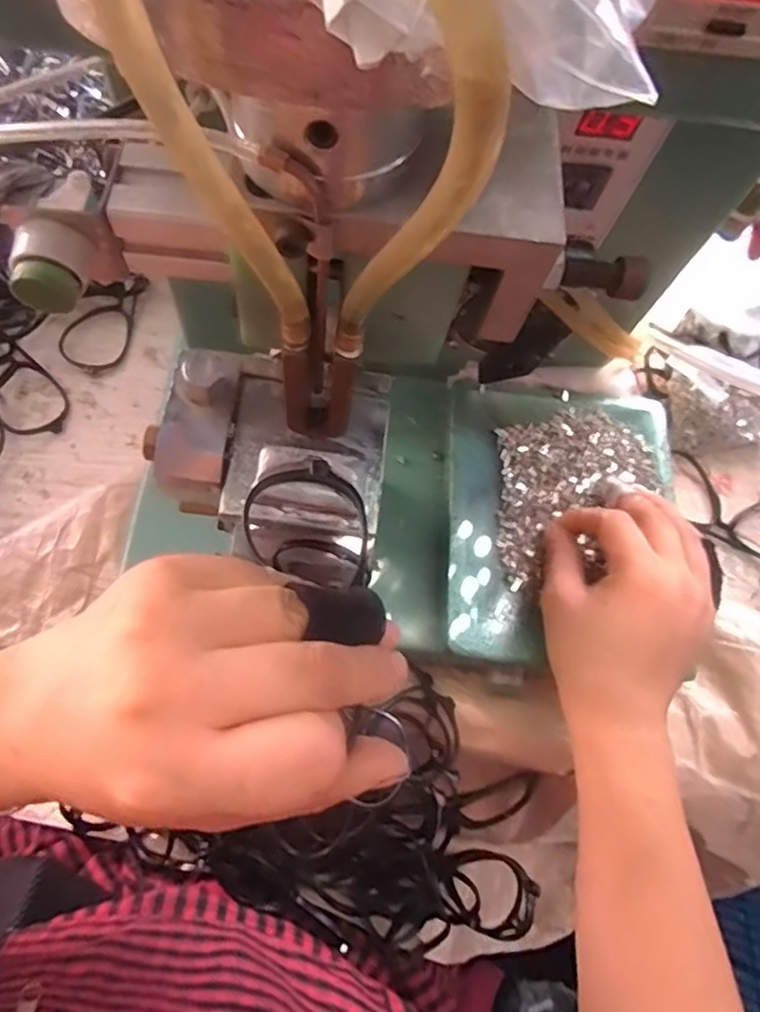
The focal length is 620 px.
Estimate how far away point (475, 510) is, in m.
0.415
